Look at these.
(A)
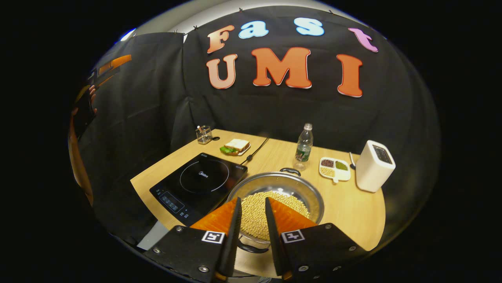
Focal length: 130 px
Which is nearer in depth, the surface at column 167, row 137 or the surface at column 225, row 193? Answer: the surface at column 225, row 193
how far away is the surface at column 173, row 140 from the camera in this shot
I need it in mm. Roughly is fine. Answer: 987 millimetres
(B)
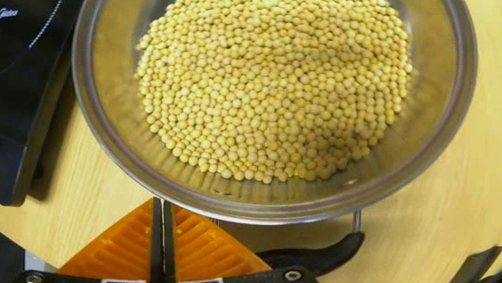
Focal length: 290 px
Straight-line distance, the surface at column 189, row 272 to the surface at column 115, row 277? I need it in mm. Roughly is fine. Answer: 23 millimetres
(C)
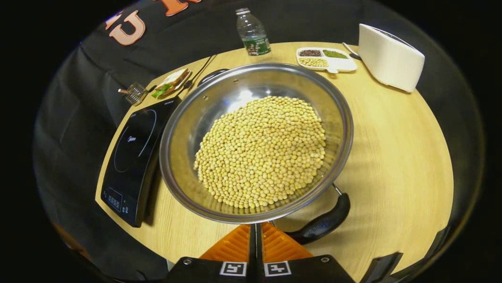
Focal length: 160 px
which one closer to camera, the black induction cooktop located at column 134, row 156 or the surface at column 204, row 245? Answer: the surface at column 204, row 245
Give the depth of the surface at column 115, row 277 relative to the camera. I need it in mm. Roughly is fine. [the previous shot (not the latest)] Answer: 74 millimetres
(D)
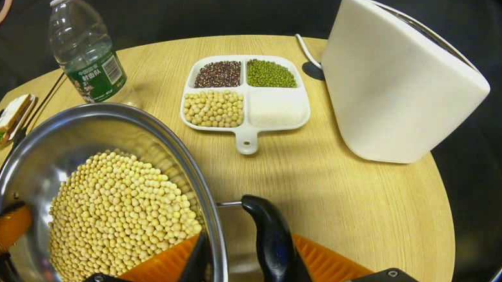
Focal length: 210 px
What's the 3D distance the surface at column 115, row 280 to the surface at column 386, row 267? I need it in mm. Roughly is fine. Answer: 254 millimetres
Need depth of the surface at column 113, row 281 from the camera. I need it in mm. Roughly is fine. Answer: 60 millimetres
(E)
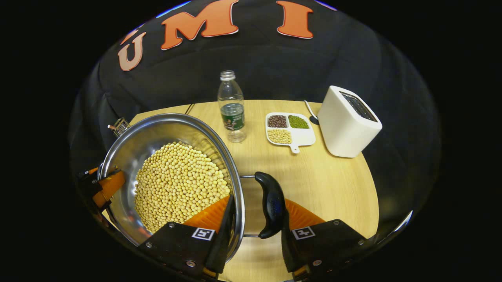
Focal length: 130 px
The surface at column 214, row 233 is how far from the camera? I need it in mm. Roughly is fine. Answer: 68 millimetres
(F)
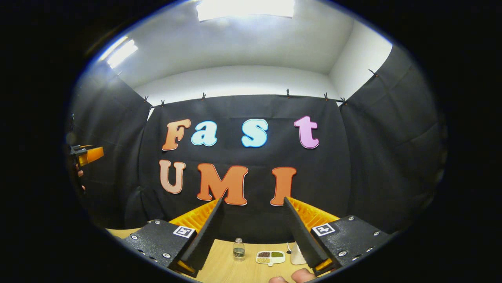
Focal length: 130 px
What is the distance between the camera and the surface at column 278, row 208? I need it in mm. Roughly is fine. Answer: 698 millimetres
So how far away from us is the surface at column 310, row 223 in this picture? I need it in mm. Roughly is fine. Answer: 77 millimetres
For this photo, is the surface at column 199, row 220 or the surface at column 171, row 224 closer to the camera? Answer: the surface at column 171, row 224
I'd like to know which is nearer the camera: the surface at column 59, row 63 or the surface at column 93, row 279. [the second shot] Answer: the surface at column 93, row 279
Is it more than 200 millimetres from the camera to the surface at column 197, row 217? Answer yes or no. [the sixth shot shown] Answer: no
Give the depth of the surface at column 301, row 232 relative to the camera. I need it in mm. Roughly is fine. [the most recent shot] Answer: 72 millimetres
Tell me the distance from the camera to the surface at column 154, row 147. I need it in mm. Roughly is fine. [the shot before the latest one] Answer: 188 millimetres
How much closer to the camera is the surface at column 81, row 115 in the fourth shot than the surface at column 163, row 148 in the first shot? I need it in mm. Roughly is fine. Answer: 764 millimetres
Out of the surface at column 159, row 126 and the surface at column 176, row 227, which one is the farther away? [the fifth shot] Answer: the surface at column 159, row 126
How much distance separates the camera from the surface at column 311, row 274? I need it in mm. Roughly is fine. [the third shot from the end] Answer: 85 millimetres
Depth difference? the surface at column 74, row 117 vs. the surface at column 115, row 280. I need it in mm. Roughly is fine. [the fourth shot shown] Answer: 84 millimetres
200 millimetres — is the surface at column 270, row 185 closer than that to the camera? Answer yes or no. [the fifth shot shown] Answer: yes
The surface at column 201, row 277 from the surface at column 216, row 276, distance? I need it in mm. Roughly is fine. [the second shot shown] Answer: 5 millimetres
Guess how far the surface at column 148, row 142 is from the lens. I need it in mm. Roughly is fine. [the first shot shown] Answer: 794 millimetres
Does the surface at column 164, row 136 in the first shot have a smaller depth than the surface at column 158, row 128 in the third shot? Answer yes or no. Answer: no
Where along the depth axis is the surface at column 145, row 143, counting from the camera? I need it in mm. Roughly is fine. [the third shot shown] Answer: 268 millimetres
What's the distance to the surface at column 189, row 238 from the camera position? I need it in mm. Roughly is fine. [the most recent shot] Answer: 53 millimetres
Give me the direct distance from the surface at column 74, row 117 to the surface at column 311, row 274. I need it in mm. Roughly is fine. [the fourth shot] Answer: 229 millimetres
